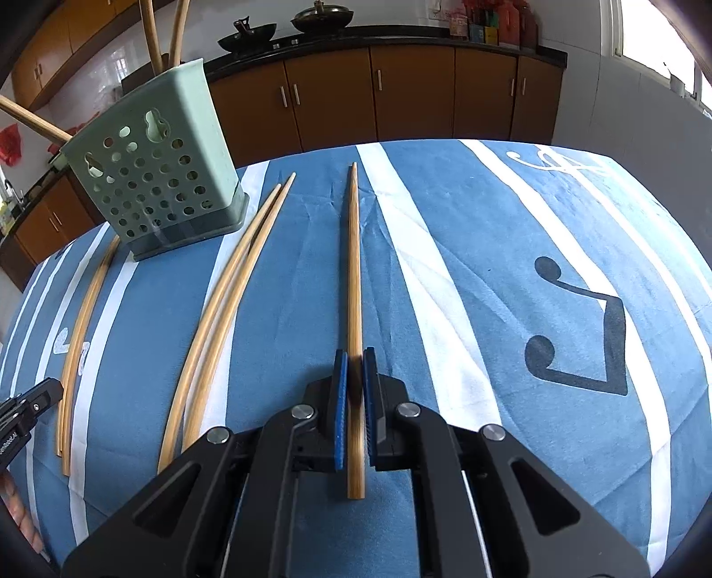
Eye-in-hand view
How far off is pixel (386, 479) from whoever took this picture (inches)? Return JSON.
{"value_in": 3.8}
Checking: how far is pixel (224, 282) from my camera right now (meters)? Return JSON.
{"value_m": 0.171}
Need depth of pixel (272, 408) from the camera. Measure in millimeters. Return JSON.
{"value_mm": 121}
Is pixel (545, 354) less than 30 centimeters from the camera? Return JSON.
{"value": true}
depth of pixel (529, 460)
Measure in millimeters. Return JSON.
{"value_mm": 49}
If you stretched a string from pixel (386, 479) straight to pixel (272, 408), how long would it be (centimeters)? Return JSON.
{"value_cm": 6.3}
